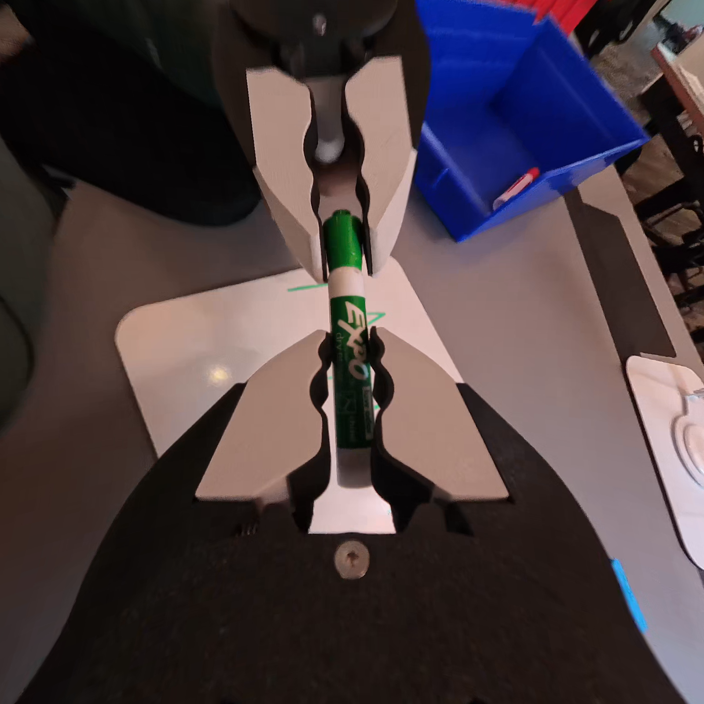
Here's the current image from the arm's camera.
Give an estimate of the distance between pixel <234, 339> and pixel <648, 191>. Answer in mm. 3968 millimetres
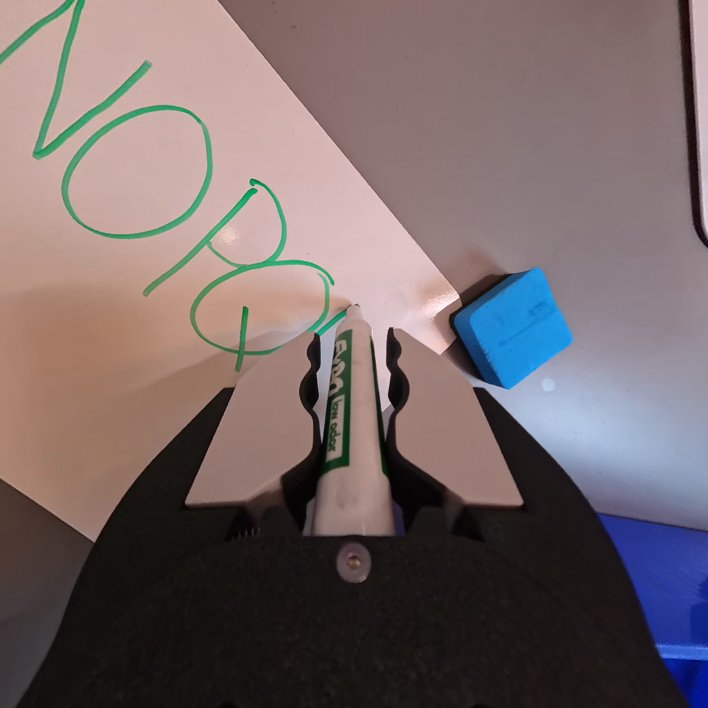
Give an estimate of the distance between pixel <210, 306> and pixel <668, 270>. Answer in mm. 280 millimetres
